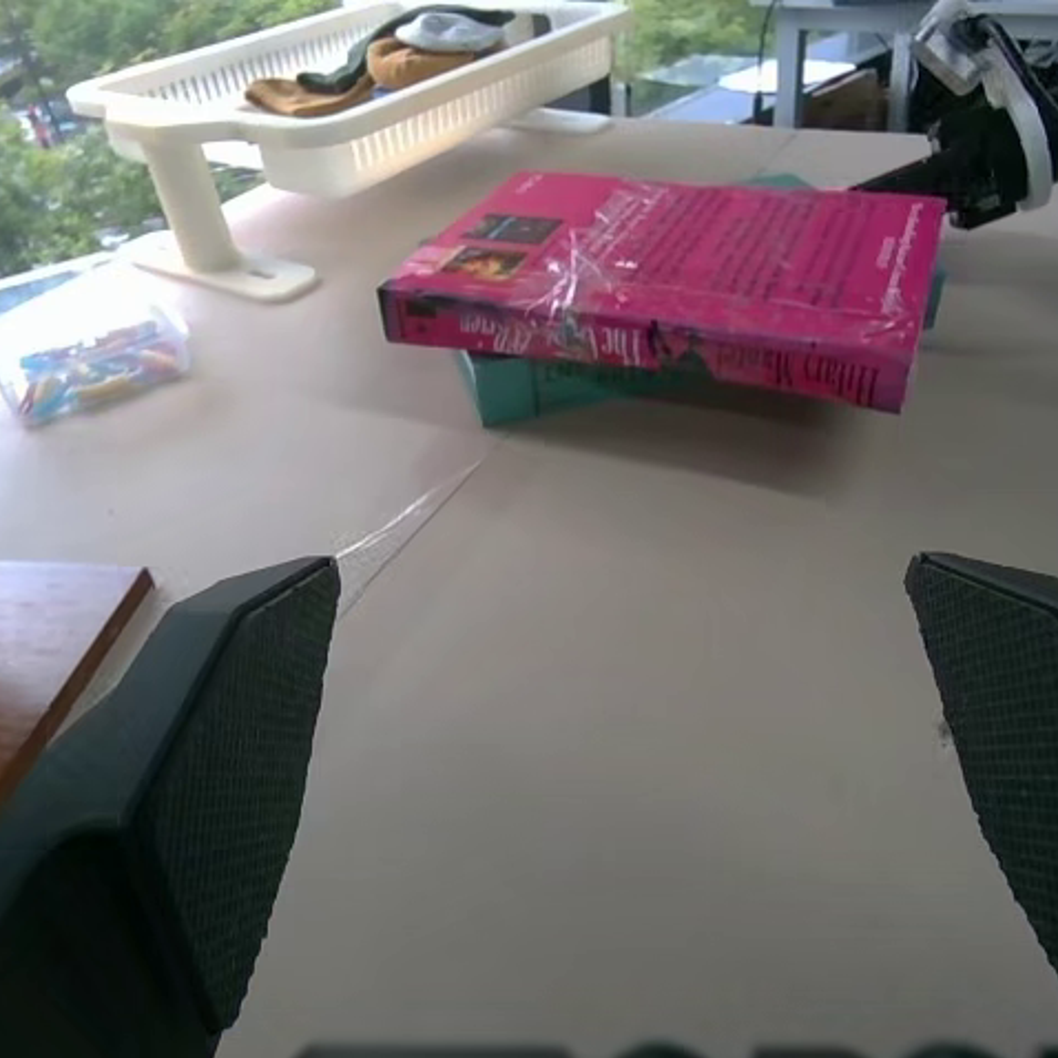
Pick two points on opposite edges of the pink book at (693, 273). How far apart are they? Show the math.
True size ≈ 21.7 cm
Edges: (439, 238), (924, 306)
Size in the image = √((924 − 439)² + (306 − 238)²) = 490 px
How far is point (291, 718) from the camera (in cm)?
8.3
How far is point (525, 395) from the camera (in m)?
0.383
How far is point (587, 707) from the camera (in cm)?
26.5
